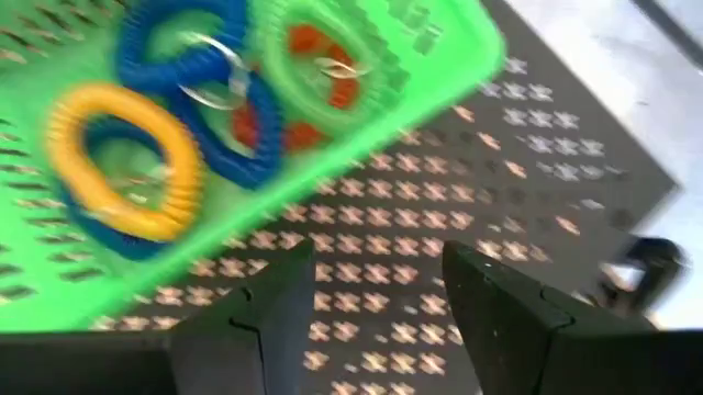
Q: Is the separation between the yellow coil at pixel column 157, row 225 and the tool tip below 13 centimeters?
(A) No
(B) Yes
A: (B)
